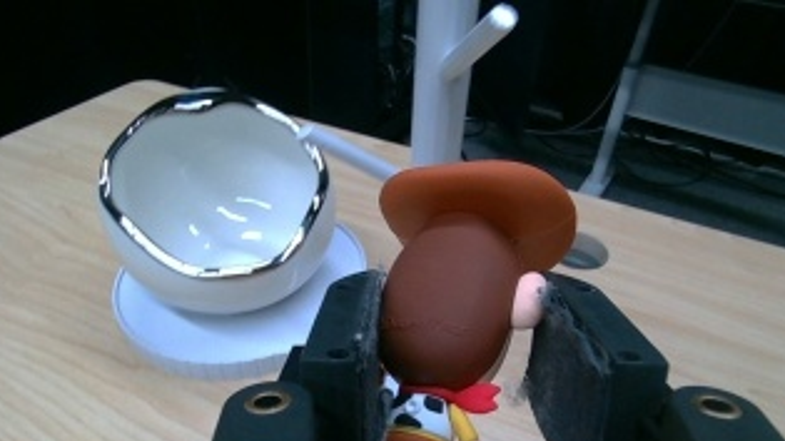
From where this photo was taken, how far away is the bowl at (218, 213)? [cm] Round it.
37 centimetres
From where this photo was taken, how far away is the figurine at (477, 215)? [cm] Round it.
11 centimetres
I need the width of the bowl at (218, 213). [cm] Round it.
12 centimetres
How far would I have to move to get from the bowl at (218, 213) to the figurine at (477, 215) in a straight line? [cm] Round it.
30 centimetres
